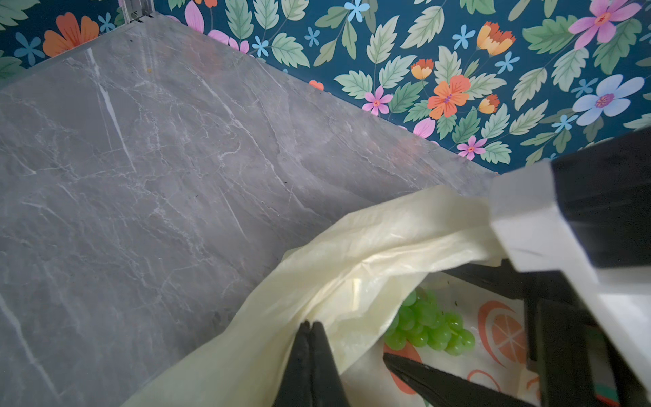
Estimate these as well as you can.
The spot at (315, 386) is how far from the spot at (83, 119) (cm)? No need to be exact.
Somewhere around 32 cm.
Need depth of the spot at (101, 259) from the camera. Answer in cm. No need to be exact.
I'd estimate 18 cm.
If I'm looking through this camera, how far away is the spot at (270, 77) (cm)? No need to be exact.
Estimated at 40 cm.
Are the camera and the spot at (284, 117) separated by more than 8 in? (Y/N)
Y
